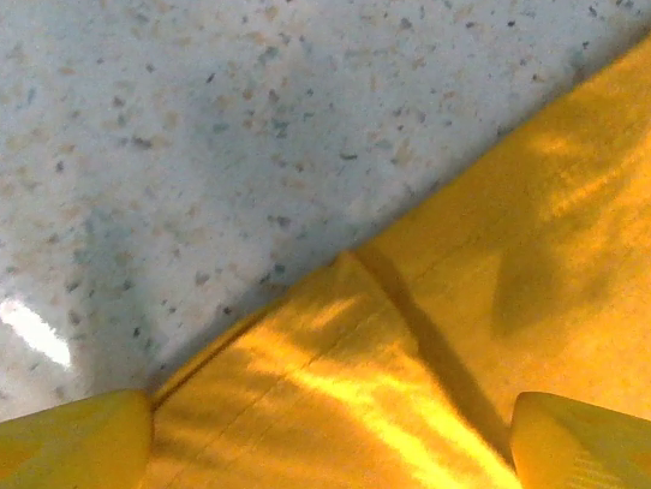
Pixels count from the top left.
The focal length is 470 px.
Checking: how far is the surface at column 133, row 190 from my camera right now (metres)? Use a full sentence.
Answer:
The depth of the surface at column 133, row 190 is 0.089 m.
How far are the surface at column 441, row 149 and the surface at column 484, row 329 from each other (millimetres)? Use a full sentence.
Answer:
A string stretched from the surface at column 441, row 149 to the surface at column 484, row 329 would measure 41 mm.
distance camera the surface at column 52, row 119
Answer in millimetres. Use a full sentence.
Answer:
The surface at column 52, row 119 sits 84 mm from the camera.
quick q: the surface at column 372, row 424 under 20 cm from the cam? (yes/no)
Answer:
yes
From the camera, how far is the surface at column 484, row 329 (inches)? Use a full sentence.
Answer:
The depth of the surface at column 484, row 329 is 4.1 in.
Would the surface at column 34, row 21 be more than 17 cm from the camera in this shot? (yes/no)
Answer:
no
